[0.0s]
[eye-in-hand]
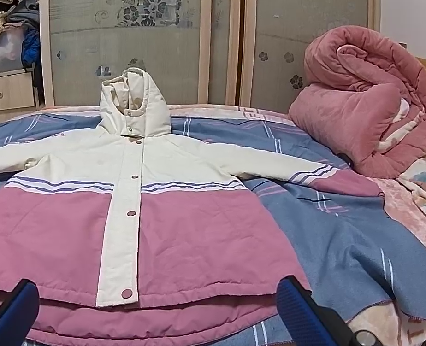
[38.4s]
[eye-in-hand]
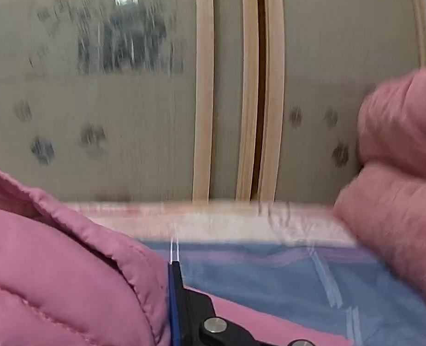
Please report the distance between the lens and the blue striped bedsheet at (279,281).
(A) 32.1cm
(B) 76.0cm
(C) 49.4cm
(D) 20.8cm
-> C
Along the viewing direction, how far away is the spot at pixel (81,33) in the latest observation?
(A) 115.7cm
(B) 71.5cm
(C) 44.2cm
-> B
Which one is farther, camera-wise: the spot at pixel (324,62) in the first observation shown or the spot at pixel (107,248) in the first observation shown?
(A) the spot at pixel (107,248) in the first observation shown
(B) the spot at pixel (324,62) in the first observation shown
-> B
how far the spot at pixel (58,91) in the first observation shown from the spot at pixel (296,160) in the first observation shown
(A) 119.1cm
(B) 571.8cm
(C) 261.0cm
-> A
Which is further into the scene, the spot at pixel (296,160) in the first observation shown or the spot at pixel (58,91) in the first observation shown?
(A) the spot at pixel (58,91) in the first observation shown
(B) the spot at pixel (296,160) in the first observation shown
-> A
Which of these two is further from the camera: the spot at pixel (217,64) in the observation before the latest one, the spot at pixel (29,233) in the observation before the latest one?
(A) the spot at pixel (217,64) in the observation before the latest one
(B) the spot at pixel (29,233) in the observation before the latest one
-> A
